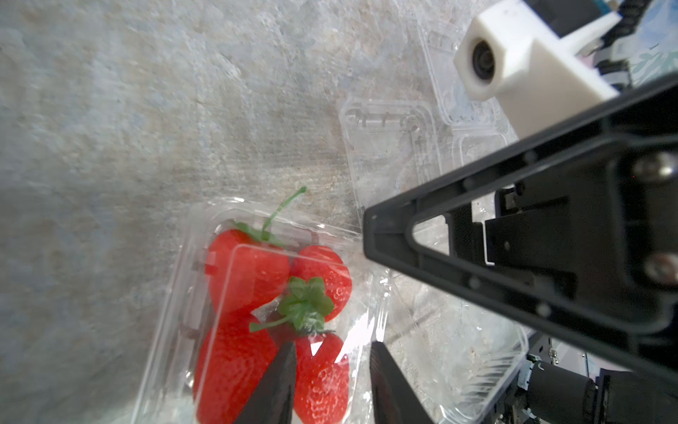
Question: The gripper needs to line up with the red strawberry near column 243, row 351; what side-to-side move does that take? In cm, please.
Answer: Around 3.9 cm to the left.

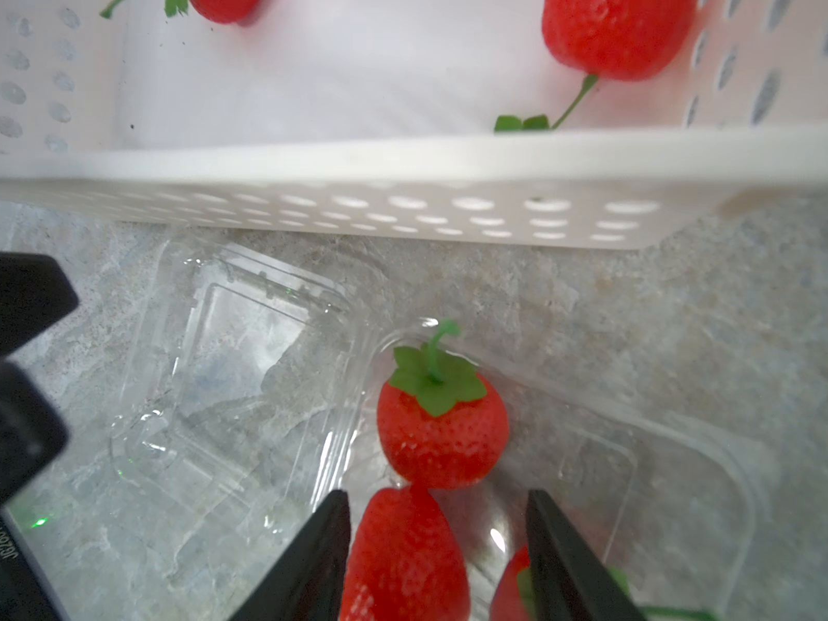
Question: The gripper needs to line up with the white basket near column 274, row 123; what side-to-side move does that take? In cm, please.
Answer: Around 7.9 cm to the left.

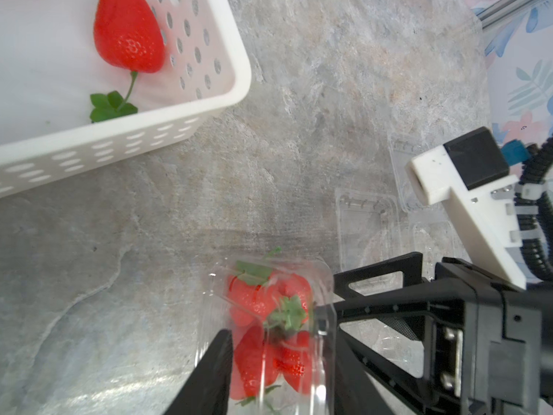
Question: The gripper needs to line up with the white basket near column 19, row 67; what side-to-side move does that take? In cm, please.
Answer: Around 14.9 cm to the left.

